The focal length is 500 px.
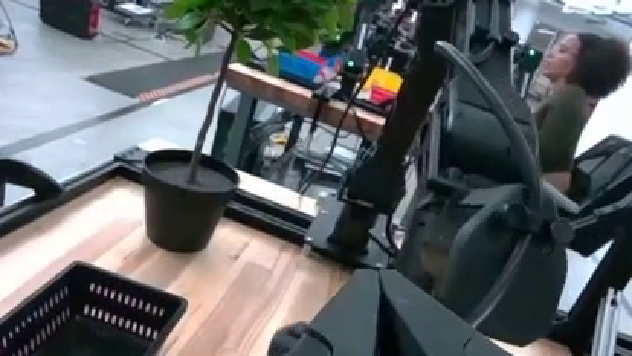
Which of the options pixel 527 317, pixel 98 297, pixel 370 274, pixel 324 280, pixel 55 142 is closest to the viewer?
pixel 370 274

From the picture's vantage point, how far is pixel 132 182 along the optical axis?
76.8 centimetres

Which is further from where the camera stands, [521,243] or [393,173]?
[393,173]

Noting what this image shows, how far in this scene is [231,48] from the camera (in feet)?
1.878

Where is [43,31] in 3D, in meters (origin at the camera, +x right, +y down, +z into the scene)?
(-2.481, -1.330, 4.689)

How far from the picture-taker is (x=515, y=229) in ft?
0.893

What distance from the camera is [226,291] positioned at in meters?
0.595

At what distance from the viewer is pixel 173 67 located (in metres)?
4.865

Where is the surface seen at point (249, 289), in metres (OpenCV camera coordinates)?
(-0.082, 0.139, 0.611)

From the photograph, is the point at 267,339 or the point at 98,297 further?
the point at 267,339

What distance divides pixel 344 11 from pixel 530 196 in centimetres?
34.5

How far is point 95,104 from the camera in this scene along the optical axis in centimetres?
353.0

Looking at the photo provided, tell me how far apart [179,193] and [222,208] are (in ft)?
0.216

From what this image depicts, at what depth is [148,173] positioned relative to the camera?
594mm

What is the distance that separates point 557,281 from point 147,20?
6.021 meters

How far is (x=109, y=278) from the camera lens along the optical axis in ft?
1.541

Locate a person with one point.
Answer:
(580, 83)

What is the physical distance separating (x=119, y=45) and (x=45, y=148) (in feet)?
8.574
